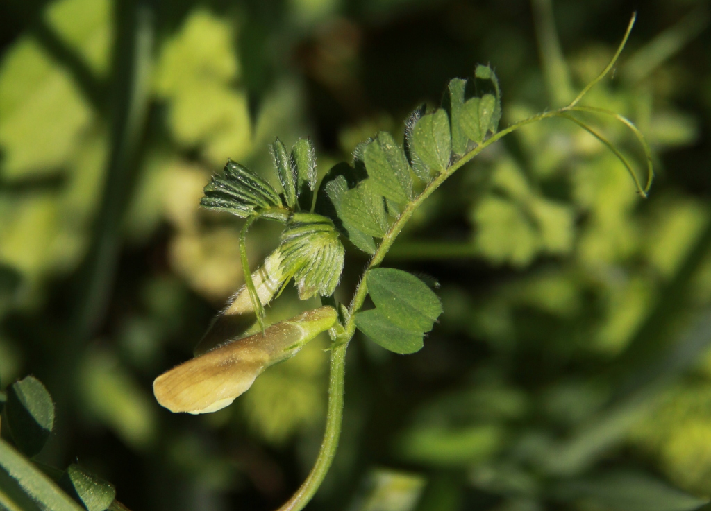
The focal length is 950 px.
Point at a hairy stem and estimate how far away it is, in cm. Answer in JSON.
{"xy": [388, 242], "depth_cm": 12.0}
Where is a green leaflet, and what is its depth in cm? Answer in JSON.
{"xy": [398, 310], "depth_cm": 12.0}
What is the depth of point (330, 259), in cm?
11.5
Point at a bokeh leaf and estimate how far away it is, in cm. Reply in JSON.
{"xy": [30, 414], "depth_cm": 11.9}
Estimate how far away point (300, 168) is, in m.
0.122
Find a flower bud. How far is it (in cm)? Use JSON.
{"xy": [237, 364], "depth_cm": 11.1}
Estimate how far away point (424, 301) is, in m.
0.119
